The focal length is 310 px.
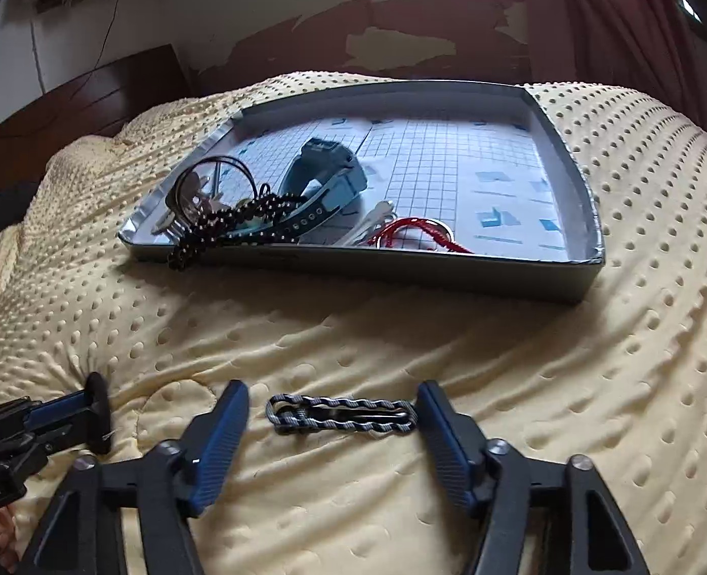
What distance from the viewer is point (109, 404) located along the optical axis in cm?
12.0

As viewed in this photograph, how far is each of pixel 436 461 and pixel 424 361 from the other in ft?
0.15

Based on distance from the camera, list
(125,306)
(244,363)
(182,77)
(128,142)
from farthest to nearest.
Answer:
(182,77), (128,142), (125,306), (244,363)

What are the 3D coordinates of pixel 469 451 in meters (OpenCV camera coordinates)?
(0.032, 0.044, 0.072)

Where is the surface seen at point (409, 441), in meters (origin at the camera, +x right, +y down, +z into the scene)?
(0.021, 0.054, 0.100)

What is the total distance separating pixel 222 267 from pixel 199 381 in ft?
0.25

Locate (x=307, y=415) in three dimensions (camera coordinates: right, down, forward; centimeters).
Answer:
(-1.7, 4.8, 11.0)

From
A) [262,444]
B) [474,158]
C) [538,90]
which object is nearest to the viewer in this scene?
[262,444]

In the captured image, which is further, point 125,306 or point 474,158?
point 474,158

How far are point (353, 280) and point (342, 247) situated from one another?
21 mm

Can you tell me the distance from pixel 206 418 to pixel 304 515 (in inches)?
1.86

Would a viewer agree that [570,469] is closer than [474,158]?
Yes

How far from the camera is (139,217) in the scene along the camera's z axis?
24.1cm

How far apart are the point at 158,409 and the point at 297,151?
24.7 cm

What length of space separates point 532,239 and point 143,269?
27.4 cm

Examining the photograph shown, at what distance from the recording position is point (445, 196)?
197mm

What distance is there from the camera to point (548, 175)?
19.3cm

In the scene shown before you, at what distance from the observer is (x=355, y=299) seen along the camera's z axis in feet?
0.49

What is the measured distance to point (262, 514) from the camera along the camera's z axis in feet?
0.28

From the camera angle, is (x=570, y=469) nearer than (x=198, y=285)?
Yes

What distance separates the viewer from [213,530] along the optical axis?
0.269ft

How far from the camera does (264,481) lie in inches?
3.79

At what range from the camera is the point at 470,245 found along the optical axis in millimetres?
169
